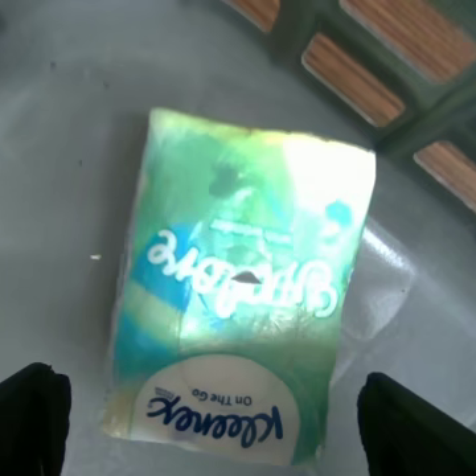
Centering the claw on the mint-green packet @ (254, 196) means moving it 0.010 m right and 0.039 m up.
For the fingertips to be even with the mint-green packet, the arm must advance 0.018 m.
